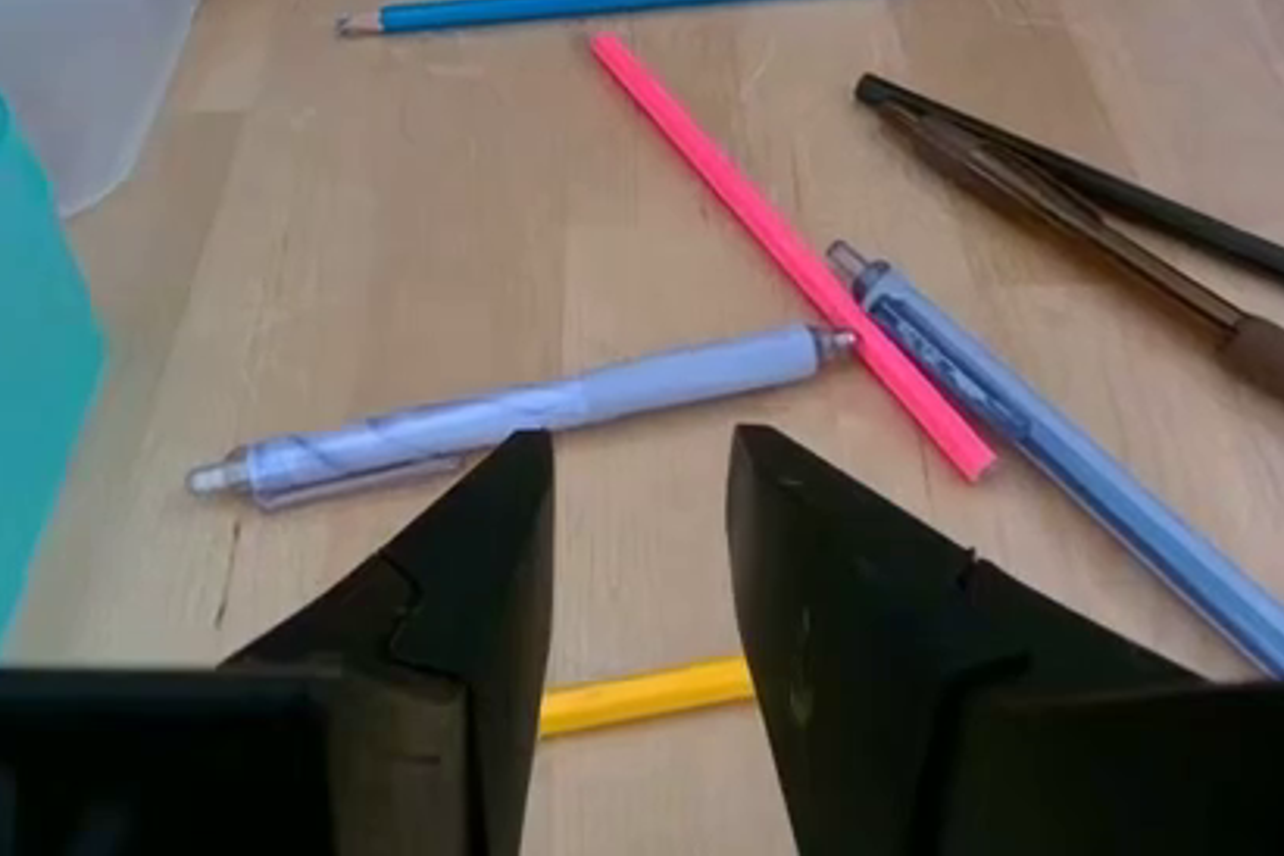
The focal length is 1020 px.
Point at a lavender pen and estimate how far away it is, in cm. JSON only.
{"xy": [404, 445], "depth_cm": 20.5}
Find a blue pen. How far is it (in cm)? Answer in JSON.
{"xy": [1204, 576], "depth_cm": 17.5}
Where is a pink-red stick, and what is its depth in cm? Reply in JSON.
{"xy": [801, 263], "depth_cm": 23.1}
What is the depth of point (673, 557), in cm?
19.3
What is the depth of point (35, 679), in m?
0.04
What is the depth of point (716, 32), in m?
0.29
